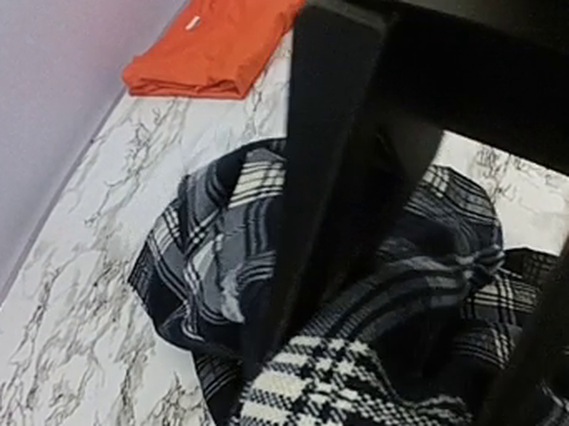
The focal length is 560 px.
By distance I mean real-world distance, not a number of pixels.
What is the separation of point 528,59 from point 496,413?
2.55 inches

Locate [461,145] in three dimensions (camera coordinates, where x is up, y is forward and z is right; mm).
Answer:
(64, 505, 165)

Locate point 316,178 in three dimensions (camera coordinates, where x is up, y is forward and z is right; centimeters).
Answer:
(0.7, 10.8, 0.6)

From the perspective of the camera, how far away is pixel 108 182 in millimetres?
653

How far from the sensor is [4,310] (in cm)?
60.2

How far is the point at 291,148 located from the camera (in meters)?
0.109

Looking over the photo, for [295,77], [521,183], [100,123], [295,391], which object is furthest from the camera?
[100,123]

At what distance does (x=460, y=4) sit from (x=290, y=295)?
0.065 meters

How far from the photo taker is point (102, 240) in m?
0.602

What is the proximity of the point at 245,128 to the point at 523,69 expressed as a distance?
535 millimetres

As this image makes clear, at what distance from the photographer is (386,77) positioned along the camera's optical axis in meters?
0.104

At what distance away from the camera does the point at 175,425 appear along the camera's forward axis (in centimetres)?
44.9

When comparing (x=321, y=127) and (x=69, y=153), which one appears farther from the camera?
(x=69, y=153)

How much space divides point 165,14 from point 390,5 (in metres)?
0.809

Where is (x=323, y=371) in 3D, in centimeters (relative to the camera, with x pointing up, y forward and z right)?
(-2.5, 8.8, 0.6)

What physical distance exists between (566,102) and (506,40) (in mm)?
20

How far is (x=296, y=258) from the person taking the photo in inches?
4.40

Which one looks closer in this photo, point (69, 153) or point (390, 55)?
point (390, 55)

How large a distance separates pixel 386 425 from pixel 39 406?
0.529 m

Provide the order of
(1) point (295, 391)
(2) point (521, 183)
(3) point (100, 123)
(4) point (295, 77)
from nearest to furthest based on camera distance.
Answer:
1. (1) point (295, 391)
2. (4) point (295, 77)
3. (2) point (521, 183)
4. (3) point (100, 123)

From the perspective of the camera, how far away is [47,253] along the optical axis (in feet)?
2.052

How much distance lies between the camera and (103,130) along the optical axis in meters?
0.716

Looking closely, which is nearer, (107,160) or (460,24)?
(460,24)
